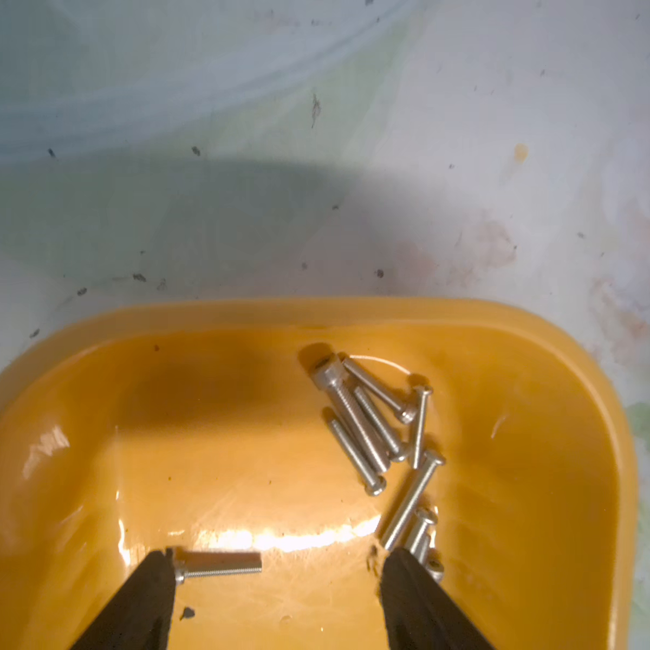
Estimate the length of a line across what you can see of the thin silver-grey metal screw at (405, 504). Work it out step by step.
Actual size ≈ 4.2 cm
Edge pixels: (382, 545), (437, 452)
Apparent size = √((437 − 382)² + (545 − 452)²) = 108 px
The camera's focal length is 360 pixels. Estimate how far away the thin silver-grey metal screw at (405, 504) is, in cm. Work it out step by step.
Depth = focal length × actual size / apparent size = 360 × 4.2 / 108 = 14.0 cm
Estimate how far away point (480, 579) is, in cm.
14.1
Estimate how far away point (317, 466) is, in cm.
14.6
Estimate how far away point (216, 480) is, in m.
0.142
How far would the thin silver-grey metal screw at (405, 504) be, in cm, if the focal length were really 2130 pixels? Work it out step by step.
Depth = focal length × actual size / apparent size = 2130 × 4.2 / 108 = 82.8 cm
